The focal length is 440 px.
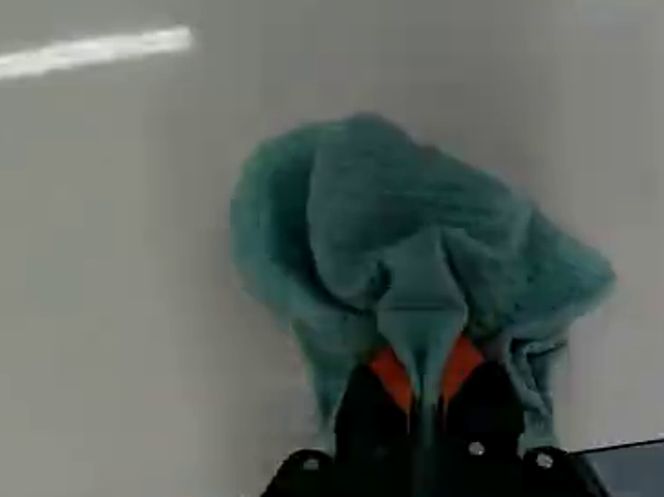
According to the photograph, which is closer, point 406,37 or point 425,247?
point 425,247

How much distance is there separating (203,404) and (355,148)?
149mm

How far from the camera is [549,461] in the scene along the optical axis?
109mm

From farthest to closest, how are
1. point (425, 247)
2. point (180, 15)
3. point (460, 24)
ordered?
point (180, 15), point (460, 24), point (425, 247)

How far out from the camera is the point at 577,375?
195mm

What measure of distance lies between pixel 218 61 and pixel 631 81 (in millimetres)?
188

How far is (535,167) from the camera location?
0.629 ft

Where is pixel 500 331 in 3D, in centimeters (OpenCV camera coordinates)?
(6.9, 3.4, 16.9)

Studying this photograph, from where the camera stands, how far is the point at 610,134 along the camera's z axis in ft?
0.60

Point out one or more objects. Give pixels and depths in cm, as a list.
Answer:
- green towel [406,223]: 17.6 cm

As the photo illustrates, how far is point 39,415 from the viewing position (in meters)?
0.25

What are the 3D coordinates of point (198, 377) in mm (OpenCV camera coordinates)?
(-65, 65, 232)

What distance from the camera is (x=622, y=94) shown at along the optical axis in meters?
0.18

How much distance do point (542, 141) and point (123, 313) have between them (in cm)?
21.8

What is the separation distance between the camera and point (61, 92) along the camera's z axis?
0.23 metres

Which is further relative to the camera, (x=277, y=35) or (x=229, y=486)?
(x=229, y=486)

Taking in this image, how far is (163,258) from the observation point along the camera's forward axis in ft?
0.75

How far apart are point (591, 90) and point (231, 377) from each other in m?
0.22
